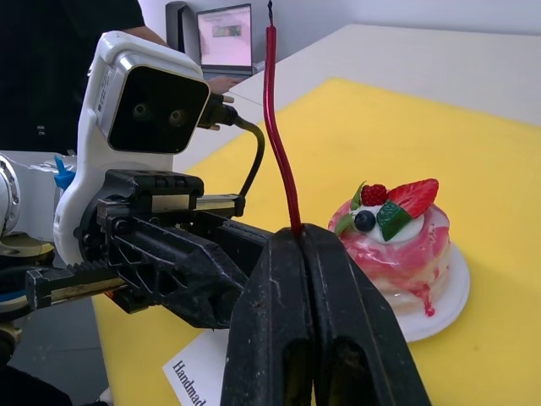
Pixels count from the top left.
Which of the spot at pixel column 118, row 86 and the spot at pixel column 38, row 157 is at the greater distance from the camera?
A. the spot at pixel column 38, row 157
B. the spot at pixel column 118, row 86
=> A. the spot at pixel column 38, row 157
Which of the spot at pixel column 243, row 203 and the spot at pixel column 453, row 310 is at the greater distance from the camera?
A. the spot at pixel column 243, row 203
B. the spot at pixel column 453, row 310
=> B. the spot at pixel column 453, row 310
Which of the spot at pixel column 161, row 273 and the spot at pixel column 100, row 249 is at the greater distance from the camera?
A. the spot at pixel column 161, row 273
B. the spot at pixel column 100, row 249
=> B. the spot at pixel column 100, row 249
